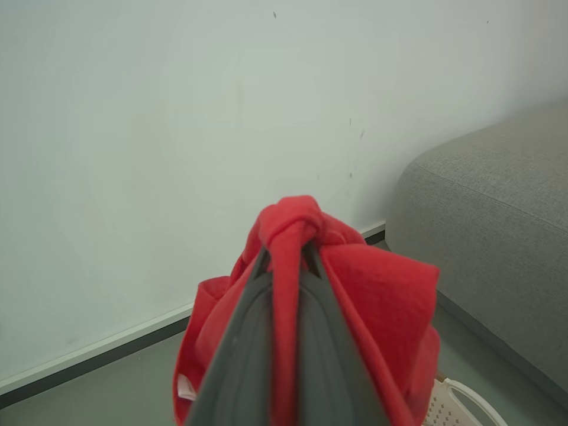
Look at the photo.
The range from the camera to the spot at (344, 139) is 64 cm.
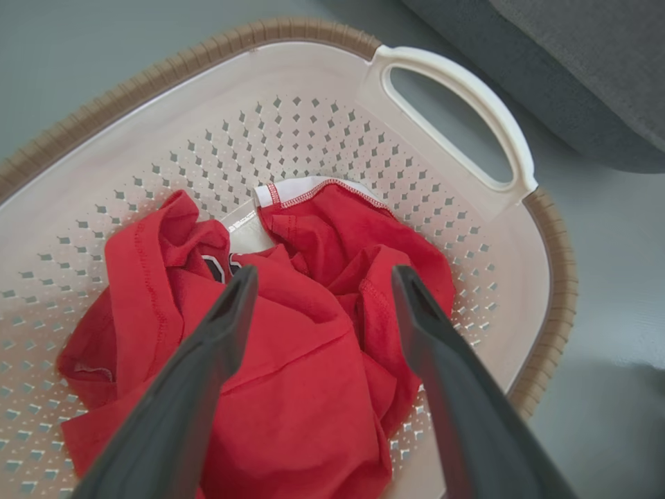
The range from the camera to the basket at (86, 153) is 16 cm.
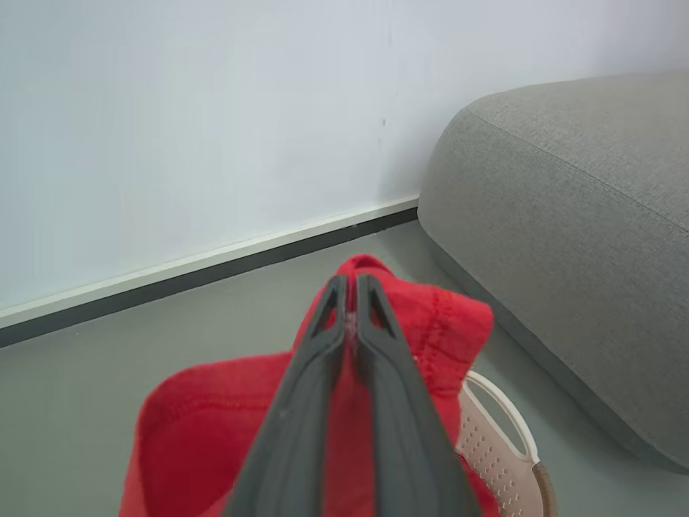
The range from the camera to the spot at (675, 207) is 34 cm.
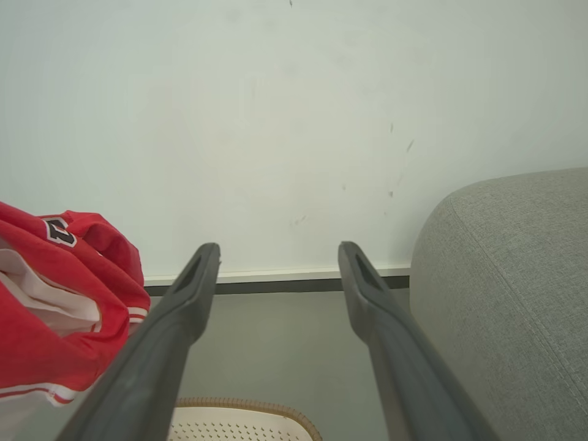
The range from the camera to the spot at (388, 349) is 7 cm.
